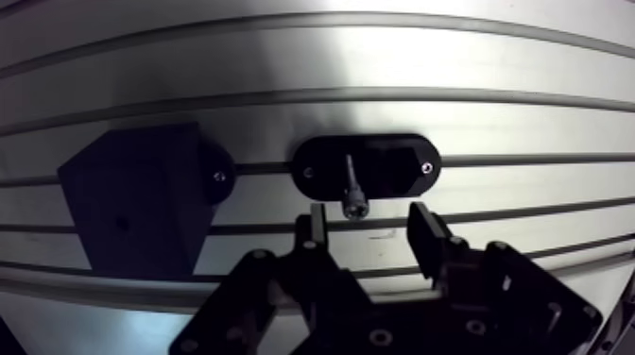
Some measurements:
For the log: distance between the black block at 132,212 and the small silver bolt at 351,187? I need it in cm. 12.9
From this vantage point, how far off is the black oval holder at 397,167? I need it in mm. 243
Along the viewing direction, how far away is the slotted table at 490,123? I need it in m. 0.238
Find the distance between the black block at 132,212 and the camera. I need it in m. 0.188
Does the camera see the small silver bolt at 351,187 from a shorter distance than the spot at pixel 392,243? yep
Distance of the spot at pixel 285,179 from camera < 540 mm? yep
